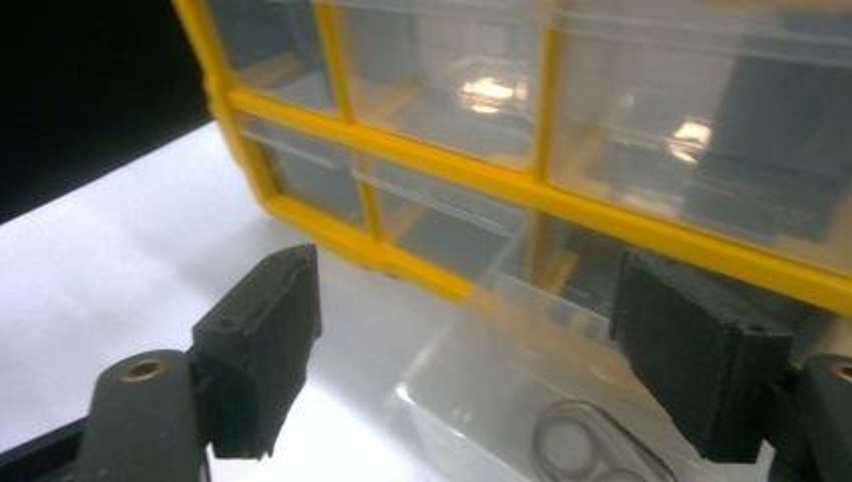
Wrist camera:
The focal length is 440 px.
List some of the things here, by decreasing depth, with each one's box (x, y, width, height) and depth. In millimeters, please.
- clear plastic drawer: [241, 116, 125, 113], 325 mm
- clear plastic drawer: [205, 0, 133, 112], 267 mm
- clear plastic drawer: [356, 159, 168, 122], 265 mm
- yellow drawer organizer: [175, 0, 677, 315], 238 mm
- clear plastic drawer: [330, 0, 213, 169], 197 mm
- clear plastic drawer: [549, 0, 303, 273], 138 mm

